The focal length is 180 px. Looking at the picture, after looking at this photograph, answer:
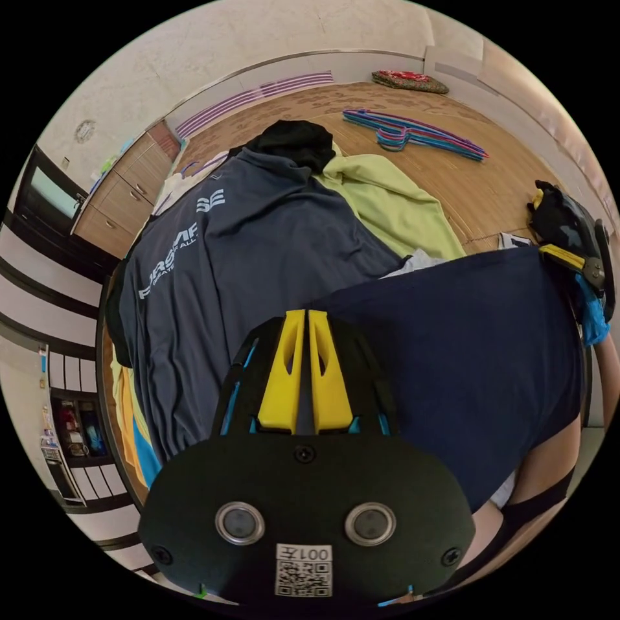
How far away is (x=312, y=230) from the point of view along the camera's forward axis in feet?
0.640

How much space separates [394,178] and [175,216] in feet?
1.327

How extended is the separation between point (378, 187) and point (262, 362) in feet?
0.920

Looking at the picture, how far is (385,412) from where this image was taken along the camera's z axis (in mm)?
63

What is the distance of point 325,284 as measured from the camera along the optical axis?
0.184 meters

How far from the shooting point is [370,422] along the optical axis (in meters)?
0.059

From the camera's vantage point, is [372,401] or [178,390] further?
[178,390]

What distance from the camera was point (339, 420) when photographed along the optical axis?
0.061m

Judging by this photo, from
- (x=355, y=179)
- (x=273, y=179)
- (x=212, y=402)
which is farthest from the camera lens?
(x=355, y=179)

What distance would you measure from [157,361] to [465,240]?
20.29 inches

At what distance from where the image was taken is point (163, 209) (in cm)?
32.4

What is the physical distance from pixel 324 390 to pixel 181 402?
23.6 cm

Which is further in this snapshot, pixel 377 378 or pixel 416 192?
pixel 416 192

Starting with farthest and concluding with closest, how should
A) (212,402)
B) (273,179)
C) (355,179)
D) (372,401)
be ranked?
1. (355,179)
2. (273,179)
3. (212,402)
4. (372,401)

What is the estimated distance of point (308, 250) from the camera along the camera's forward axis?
0.618 feet

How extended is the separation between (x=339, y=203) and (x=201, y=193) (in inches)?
8.08

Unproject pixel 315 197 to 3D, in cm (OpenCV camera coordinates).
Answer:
(0.7, -13.8, 20.0)

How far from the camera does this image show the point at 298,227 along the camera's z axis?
19.3 cm

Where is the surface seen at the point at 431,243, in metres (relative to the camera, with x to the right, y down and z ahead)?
(0.168, -0.093, 0.211)

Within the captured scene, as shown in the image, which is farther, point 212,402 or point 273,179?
point 273,179

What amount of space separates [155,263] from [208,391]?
0.276 metres

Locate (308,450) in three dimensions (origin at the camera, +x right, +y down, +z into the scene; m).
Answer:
(-0.001, 0.044, 0.047)

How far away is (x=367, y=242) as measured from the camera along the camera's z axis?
0.709 ft
